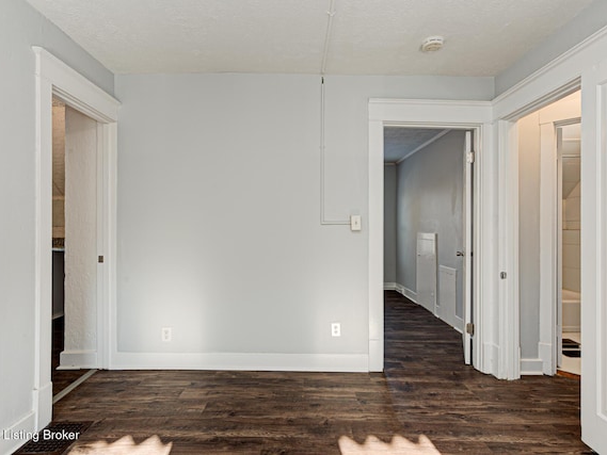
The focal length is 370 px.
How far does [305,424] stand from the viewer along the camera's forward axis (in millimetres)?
2195

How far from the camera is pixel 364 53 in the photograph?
8.73 ft

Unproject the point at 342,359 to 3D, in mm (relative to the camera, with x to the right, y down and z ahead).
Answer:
(321, 1077, 3025)

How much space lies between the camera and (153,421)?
223 centimetres

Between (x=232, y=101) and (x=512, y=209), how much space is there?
2.40 meters

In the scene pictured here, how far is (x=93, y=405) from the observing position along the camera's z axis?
7.94 ft

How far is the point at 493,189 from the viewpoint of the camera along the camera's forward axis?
9.89 feet

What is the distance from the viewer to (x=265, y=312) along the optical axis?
3.04 meters

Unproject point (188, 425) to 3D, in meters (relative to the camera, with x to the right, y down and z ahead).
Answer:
(-0.68, 1.17, 2.19)

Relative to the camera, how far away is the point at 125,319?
9.96ft

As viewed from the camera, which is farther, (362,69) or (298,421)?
(362,69)

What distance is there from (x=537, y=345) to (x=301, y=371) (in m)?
1.93

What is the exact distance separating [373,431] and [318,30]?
2.44 metres

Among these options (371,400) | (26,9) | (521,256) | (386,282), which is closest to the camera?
(26,9)

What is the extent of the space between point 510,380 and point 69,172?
3907 mm

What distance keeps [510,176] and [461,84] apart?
0.85 meters

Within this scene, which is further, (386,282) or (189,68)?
(386,282)

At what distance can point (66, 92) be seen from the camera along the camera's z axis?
2.37 m

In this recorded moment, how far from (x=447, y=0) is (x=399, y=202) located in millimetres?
5067

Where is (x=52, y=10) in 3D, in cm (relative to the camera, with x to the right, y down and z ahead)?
(-143, -124, 211)

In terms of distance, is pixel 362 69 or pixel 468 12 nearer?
pixel 468 12

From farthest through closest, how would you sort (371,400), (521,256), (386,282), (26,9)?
(386,282)
(521,256)
(371,400)
(26,9)

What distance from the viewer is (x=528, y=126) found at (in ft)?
9.98
